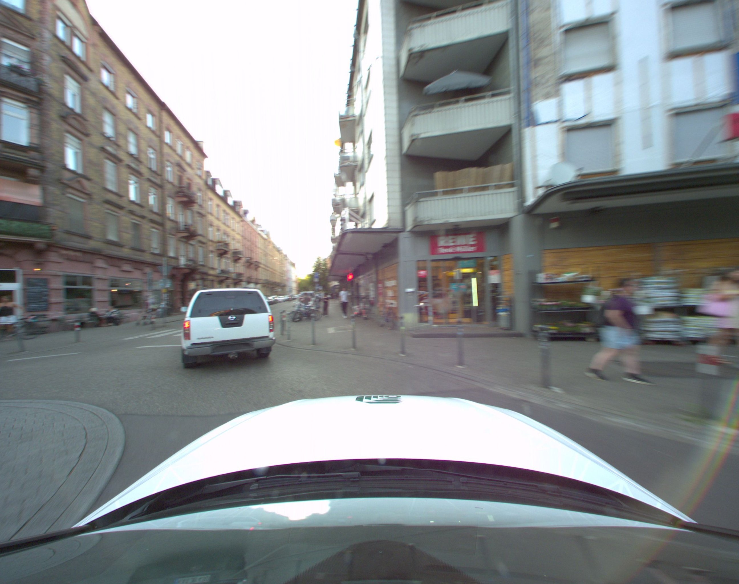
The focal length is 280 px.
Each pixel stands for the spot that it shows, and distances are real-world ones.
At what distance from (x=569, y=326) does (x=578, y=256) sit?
6.50 ft

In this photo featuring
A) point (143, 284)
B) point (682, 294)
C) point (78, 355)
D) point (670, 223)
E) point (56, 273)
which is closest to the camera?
point (682, 294)

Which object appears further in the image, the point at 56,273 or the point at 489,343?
the point at 56,273

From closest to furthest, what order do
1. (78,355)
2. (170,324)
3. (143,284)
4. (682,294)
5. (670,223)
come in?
(682,294) → (670,223) → (78,355) → (170,324) → (143,284)

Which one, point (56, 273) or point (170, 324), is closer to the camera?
point (56, 273)

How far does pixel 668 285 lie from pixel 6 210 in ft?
81.9

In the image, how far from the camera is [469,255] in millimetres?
9269

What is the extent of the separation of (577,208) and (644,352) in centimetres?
399

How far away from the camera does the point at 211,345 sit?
5.57 metres

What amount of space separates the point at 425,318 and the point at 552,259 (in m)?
4.16

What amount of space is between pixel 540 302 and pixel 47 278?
72.0 ft

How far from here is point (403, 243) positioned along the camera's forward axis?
977 cm

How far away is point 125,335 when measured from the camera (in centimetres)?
1323

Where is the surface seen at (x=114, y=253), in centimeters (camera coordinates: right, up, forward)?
(-1736, 244, 1845)

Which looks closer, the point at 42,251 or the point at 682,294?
the point at 682,294

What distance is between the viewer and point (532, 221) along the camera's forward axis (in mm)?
7816

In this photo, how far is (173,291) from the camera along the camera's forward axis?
85.6 feet

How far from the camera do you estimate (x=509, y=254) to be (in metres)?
8.58

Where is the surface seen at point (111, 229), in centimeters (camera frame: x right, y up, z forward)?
(-1763, 402, 1852)

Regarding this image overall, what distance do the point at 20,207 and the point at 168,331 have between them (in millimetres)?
8365

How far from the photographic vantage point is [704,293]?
16.5 ft

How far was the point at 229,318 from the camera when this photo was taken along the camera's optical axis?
5.76 m

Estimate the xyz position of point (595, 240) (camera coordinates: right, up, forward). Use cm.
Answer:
(594, 133, 745)
